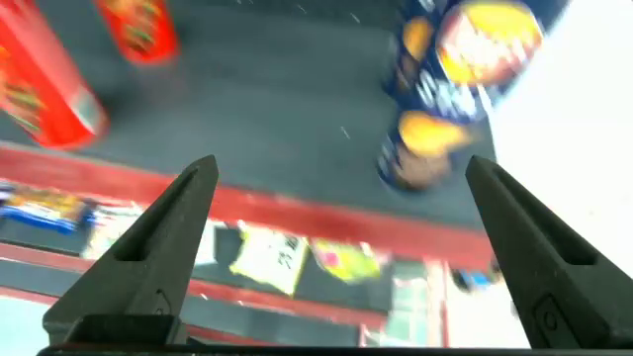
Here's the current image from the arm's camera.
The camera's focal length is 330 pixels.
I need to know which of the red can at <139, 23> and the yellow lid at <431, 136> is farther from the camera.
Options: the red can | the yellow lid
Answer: the red can
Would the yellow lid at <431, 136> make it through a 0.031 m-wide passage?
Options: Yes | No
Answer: No
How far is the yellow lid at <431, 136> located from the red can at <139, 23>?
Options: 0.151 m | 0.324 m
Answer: 0.324 m
